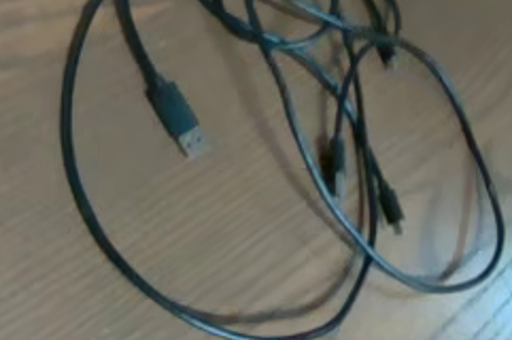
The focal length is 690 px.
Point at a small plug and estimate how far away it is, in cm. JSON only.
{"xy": [177, 117], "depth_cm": 35.8}
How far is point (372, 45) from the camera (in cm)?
46.0
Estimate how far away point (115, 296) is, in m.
0.318
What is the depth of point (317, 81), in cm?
42.7
